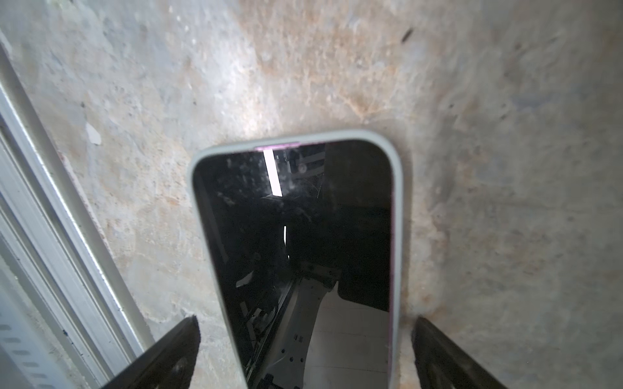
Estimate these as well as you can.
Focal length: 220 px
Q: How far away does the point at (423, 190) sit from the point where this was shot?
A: about 0.076 m
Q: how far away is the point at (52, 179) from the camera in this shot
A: about 0.104 m
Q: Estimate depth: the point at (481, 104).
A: about 0.065 m
